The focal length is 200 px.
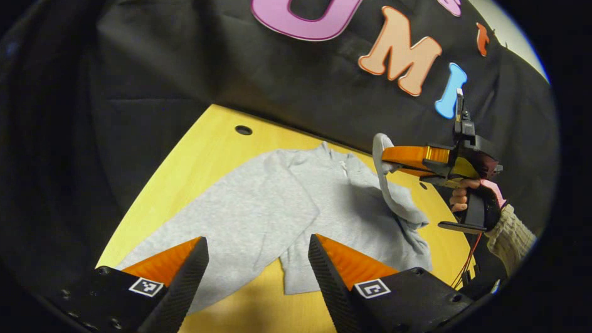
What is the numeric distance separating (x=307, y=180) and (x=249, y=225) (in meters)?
0.231

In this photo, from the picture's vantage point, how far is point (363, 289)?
7.4cm

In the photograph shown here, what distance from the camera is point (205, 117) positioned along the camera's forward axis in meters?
0.550

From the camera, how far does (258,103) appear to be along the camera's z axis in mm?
634

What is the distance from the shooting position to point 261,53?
1.643ft

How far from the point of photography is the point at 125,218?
0.679 ft

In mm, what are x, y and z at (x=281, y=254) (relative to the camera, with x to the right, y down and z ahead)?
(-16, 153, 281)

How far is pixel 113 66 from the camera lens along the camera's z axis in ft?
1.012

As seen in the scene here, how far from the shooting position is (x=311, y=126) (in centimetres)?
71.2

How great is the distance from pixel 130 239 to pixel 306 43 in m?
0.659

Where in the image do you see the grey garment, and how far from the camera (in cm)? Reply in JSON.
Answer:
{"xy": [268, 213], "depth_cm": 34.6}

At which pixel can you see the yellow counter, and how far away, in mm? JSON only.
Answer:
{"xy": [199, 163], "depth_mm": 380}

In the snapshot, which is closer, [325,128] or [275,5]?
[275,5]

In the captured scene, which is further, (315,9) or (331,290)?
(315,9)

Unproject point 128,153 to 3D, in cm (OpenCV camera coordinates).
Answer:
(-56.9, -4.3, 51.3)

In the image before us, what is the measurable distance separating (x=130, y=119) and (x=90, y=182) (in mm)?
277

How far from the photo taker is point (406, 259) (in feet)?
1.248

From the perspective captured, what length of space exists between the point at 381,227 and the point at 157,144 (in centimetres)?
76.5

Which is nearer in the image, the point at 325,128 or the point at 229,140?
the point at 229,140
